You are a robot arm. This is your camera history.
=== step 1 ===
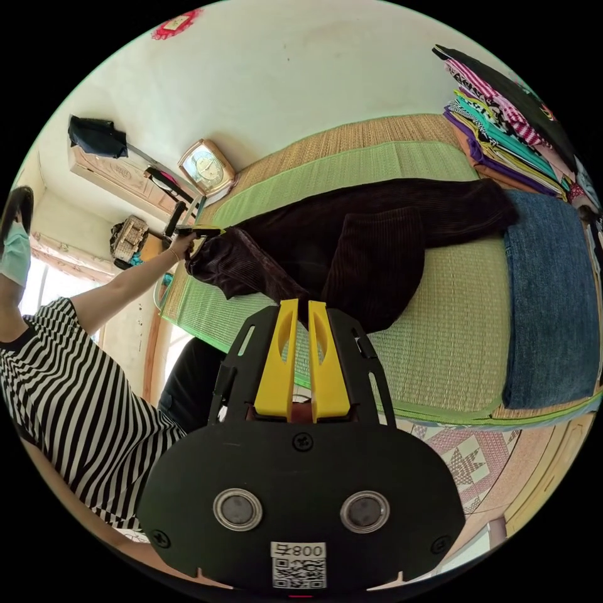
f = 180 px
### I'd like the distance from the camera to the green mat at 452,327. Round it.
Depth: 0.21 m.

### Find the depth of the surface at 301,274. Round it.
Looks like 0.36 m.

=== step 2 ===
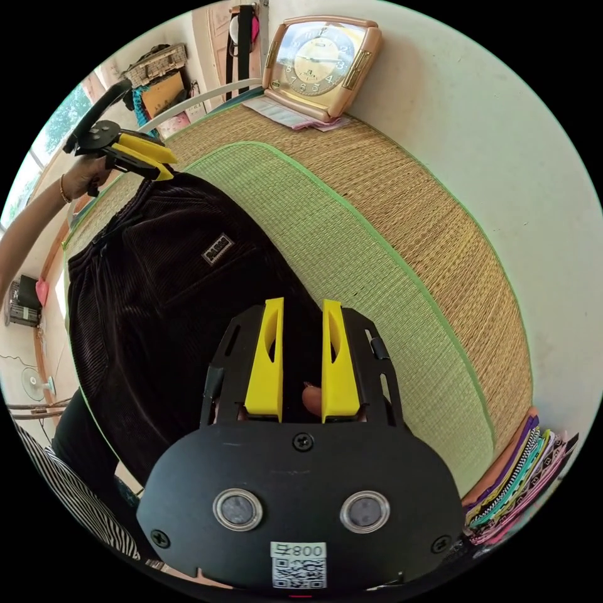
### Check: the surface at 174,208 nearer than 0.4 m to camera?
Yes

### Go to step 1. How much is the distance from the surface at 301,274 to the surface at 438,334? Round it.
approx 0.28 m

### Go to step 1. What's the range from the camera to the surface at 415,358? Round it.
Around 0.23 m.

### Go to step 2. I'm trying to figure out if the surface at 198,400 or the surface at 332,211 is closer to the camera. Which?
The closer one is the surface at 198,400.

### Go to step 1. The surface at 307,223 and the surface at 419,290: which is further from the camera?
The farther one is the surface at 307,223.

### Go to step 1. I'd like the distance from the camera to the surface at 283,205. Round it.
The depth is 0.49 m.

